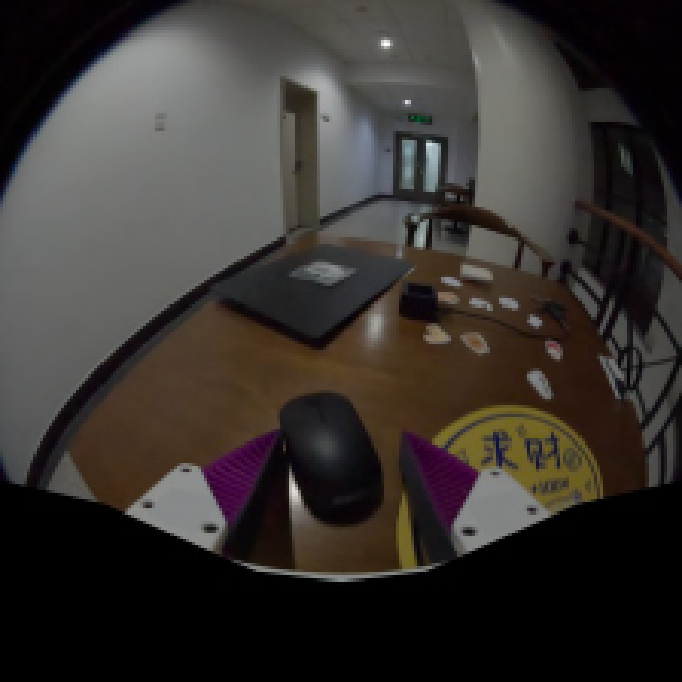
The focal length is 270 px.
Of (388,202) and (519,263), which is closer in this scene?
(519,263)

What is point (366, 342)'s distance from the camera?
1.022ft

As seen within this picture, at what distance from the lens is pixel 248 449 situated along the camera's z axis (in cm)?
12.2

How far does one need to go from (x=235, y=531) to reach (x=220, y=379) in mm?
219

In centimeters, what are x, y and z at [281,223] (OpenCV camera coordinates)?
(-69.1, -134.3, 282.4)

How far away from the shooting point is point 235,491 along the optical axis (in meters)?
0.085

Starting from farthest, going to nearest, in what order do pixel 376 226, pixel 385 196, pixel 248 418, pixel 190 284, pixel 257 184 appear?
pixel 385 196 > pixel 376 226 > pixel 257 184 > pixel 190 284 > pixel 248 418

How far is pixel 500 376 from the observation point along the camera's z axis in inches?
10.32

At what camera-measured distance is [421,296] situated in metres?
0.341

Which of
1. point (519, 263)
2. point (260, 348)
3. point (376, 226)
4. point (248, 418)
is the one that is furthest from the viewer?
point (376, 226)

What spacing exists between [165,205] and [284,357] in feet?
6.003

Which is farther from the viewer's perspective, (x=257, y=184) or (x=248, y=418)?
(x=257, y=184)

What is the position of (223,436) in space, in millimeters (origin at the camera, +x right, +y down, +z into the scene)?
(-103, 84, 205)

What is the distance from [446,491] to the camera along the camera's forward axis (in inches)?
3.34

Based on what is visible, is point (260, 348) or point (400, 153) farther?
point (400, 153)

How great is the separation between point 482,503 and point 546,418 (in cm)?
21.4

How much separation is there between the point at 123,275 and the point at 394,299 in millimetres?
1708

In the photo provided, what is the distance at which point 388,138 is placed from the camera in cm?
524.3

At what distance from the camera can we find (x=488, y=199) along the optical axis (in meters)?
1.313

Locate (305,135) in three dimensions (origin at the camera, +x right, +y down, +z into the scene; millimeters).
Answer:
(-479, -2757, 2773)

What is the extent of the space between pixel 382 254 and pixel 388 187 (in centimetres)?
682.6

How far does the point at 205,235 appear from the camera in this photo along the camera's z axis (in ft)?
6.030

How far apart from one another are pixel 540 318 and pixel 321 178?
3.846 metres
